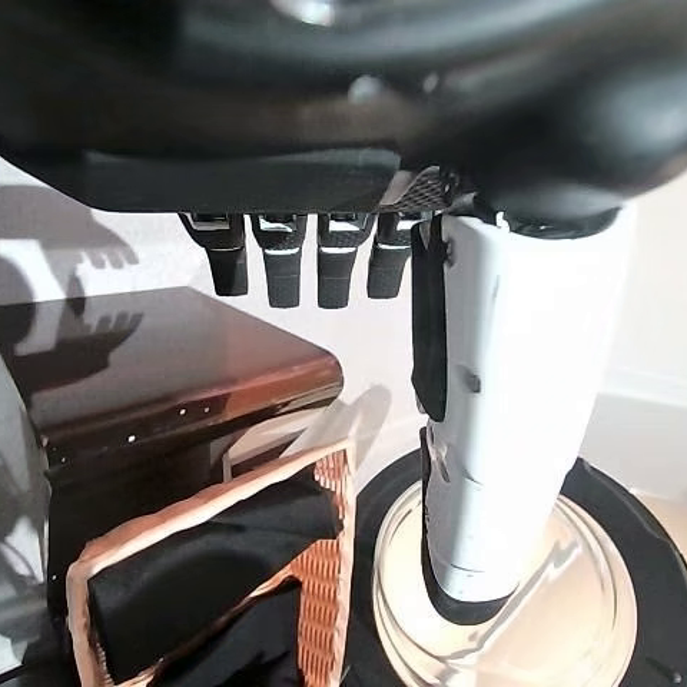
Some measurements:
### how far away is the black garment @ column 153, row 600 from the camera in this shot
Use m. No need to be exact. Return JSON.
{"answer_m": 0.32}

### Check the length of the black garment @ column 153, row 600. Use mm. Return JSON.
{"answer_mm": 199}

